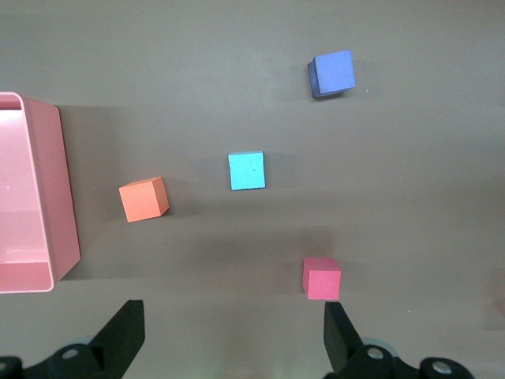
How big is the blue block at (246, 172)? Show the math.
Physical span: about 6.3 cm
Opposite edges: (245, 152), (248, 189)
Span in pixels = sqrt((248 - 245)^2 + (189 - 152)^2) = 37 px
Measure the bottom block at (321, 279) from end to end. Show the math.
Physical span: about 7.8 cm
Opposite edges: (321, 257), (321, 299)
Span in pixels = 299 - 257 = 42 px
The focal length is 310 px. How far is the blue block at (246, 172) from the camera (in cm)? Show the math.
Distance = focal length * physical span / span in pixels = 310 * 6.3 / 37 = 52.8 cm
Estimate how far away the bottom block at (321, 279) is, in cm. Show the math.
Distance = focal length * physical span / span in pixels = 310 * 7.8 / 42 = 57.6 cm
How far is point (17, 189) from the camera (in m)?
0.57
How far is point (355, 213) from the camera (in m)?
0.60
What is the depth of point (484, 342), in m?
0.66
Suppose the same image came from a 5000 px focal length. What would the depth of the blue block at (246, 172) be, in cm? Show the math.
Distance = focal length * physical span / span in pixels = 5000 * 6.3 / 37 = 851.4 cm
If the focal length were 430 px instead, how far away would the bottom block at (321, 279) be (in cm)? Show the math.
Distance = focal length * physical span / span in pixels = 430 * 7.8 / 42 = 79.9 cm
